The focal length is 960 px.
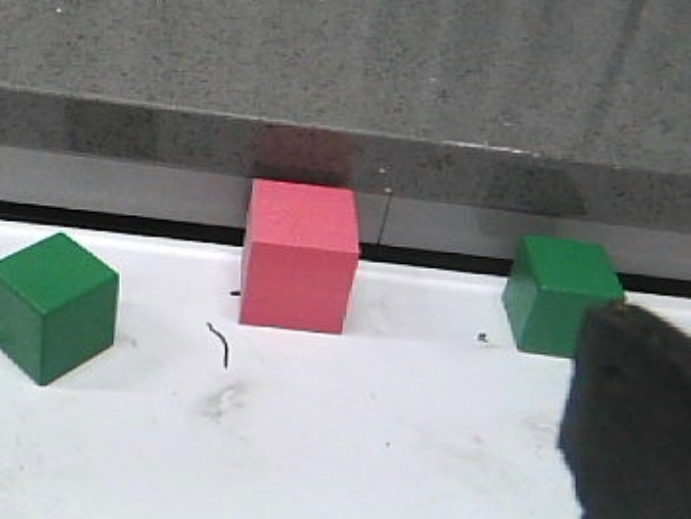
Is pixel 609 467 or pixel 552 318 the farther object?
pixel 552 318

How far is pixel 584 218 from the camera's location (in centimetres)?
60.1

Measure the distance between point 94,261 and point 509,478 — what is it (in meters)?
0.233

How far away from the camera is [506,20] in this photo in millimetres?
725

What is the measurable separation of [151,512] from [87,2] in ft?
1.146

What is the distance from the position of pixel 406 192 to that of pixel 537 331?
0.354 ft

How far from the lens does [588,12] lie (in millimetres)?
764

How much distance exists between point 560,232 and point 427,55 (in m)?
0.148

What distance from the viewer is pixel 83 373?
498mm

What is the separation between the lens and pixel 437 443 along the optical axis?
1.668ft

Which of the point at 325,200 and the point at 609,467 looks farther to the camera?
the point at 325,200

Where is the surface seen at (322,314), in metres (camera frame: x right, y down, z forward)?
(-0.013, 0.030, 0.545)

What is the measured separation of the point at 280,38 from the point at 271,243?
0.185m

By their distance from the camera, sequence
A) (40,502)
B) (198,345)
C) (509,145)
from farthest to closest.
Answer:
1. (509,145)
2. (198,345)
3. (40,502)

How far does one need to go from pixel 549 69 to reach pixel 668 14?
186 millimetres

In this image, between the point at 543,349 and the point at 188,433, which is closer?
the point at 188,433

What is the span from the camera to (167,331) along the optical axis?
20.93 inches

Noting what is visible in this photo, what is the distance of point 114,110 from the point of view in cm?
53.7

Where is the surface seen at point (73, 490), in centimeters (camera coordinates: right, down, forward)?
(-12.3, 10.4, 44.3)

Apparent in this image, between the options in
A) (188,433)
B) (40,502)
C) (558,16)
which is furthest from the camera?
(558,16)

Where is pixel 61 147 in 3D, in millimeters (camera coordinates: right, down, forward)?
(-168, -65, 553)

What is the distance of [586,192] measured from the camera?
0.588 meters

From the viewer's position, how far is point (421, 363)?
552mm
